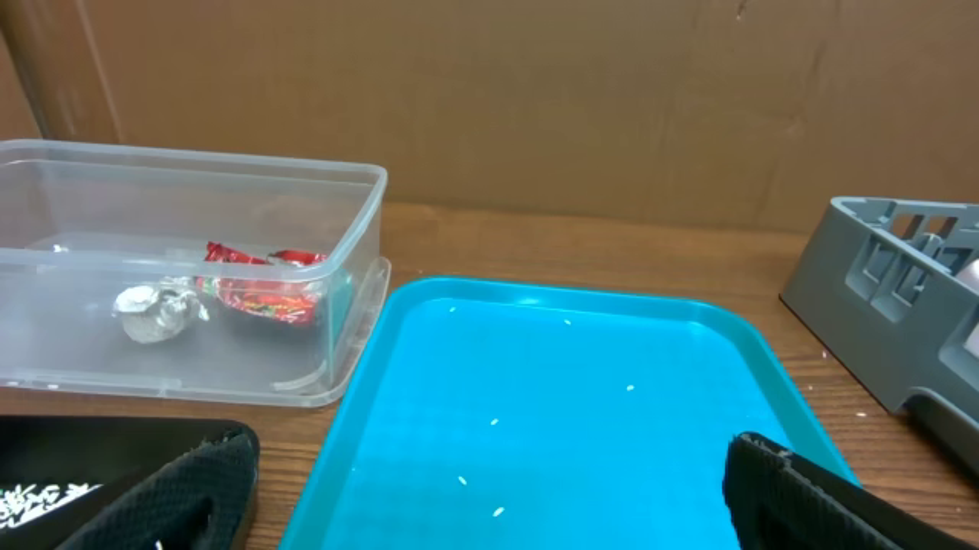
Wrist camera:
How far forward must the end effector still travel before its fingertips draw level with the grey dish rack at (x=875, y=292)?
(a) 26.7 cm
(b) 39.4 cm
a
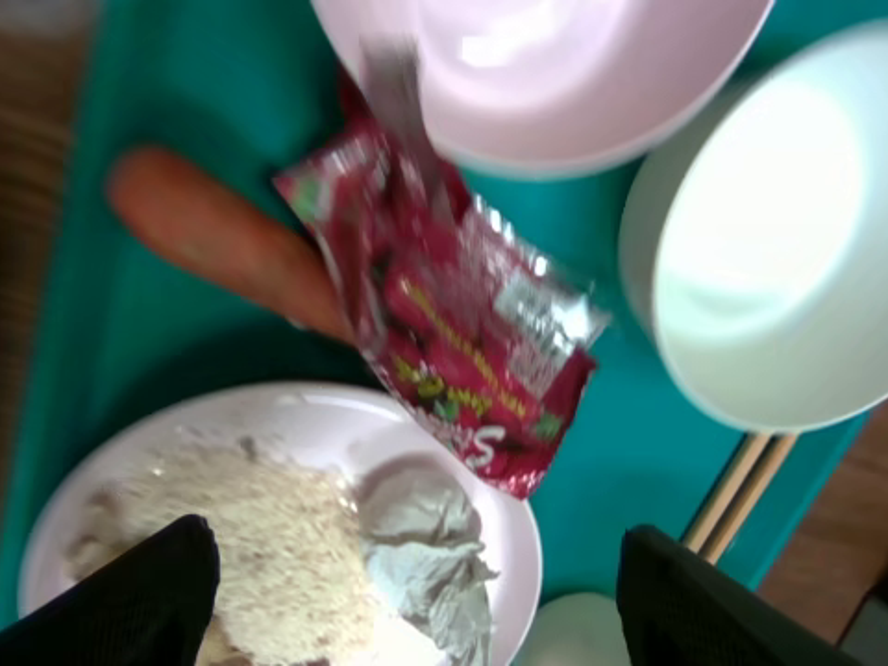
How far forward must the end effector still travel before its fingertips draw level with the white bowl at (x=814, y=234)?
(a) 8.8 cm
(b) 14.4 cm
b
